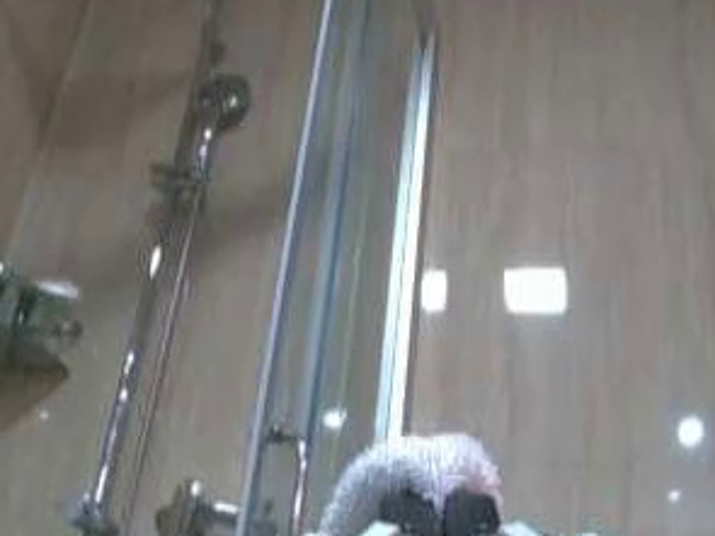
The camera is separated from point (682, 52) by 1.511 meters.
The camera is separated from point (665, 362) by 1.279 meters.
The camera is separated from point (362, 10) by 1.216 meters.
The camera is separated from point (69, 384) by 1.510 meters.
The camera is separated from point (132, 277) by 1.577 meters.
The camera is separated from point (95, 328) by 1.547 meters.
